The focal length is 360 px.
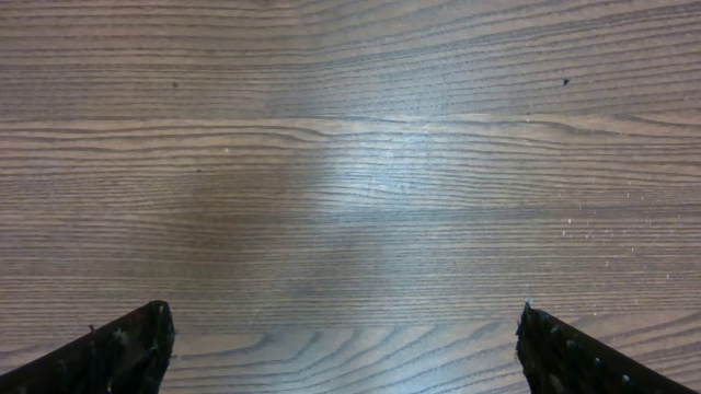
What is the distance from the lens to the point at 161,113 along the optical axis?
10.23 inches

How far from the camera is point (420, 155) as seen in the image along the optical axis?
0.274 m

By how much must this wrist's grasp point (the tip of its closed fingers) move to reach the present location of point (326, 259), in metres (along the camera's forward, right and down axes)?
(0.176, -0.018, 0.014)

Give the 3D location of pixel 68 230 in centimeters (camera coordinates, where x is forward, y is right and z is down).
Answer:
(25.8, -20.8, 2.4)

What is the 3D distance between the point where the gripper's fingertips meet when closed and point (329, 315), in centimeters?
18.8

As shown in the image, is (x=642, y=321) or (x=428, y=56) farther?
(x=642, y=321)

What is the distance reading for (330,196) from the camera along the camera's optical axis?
10.63 inches

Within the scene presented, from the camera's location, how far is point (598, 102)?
11.13 inches

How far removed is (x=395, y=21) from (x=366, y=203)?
14.0 cm

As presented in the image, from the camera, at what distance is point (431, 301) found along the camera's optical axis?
27.9cm

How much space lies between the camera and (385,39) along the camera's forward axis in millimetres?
269

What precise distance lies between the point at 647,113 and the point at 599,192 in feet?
0.248

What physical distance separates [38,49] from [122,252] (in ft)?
0.514

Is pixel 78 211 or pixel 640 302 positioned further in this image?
pixel 640 302

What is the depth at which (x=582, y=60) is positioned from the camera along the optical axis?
0.920ft

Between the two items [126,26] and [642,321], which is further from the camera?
[642,321]

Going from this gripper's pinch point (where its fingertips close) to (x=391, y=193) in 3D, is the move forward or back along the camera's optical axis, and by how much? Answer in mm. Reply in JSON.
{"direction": "forward", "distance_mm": 178}

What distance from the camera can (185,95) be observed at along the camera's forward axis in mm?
261

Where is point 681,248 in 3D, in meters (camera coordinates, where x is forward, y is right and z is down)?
(0.292, 0.274, 0.043)

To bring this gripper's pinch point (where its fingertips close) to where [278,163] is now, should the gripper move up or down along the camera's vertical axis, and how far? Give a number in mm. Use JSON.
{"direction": "up", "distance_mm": 59}

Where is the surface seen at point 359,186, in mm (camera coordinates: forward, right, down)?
(271, 6, -8)

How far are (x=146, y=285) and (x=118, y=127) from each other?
11.8 cm

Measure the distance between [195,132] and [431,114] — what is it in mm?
177

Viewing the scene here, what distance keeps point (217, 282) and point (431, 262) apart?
0.537 feet

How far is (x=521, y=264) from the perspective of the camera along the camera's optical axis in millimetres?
283
